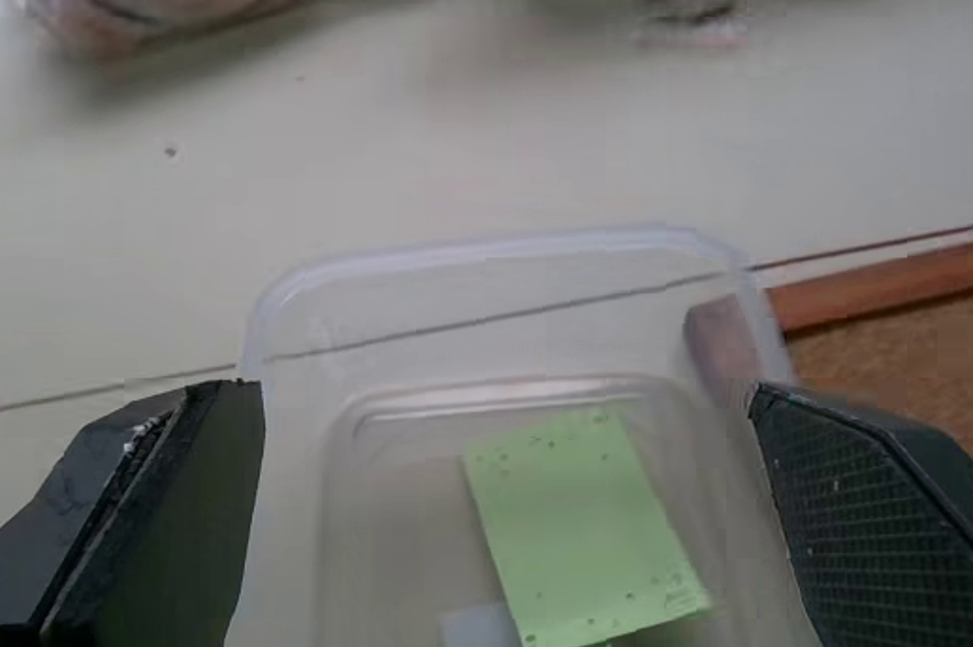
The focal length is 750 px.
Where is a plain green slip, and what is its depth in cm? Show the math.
Pixel: (586, 531)
Edges: (546, 423), (619, 635)
Size in the image = sqrt((619 - 546)^2 + (635 - 423)^2) = 224 px
True size ≈ 6.3 cm
Distance from the camera = focal length * true size / size in the image = 750 * 6.3 / 224 = 21.1 cm
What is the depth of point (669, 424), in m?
0.218
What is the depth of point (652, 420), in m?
0.220
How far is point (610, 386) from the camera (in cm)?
22.8
